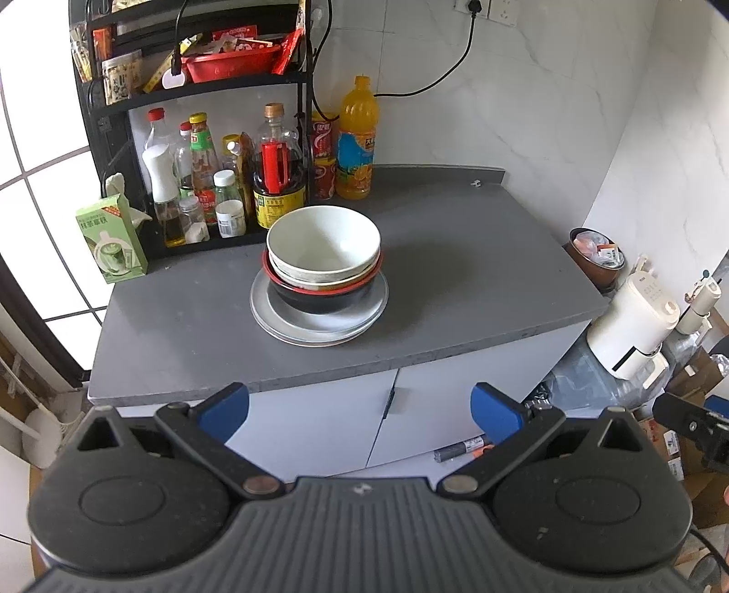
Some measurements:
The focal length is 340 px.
How far does the camera sit from the green box near column 112, row 237? Give it in cm. Tell me briefly.
Answer: About 45.2 centimeters from the camera.
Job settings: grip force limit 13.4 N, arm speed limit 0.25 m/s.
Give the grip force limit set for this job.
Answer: 13.4 N
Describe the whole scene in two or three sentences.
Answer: A grey countertop with white cabinets below holds stacked bowls on plates, with a black rack of bottles, jars and packets at the back left and an orange bottle beside it. A white kettle-like appliance and assorted items sit on the right against pale marble-look walls. Dark gripper parts with blue pads fill the bottom of the view.
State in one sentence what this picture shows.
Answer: A dark gripper reaches toward a kitchen counter that has a stack of bowls and plates on it and a rack of bottles at the back.
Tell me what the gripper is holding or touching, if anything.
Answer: The gripper isn't holding anything.
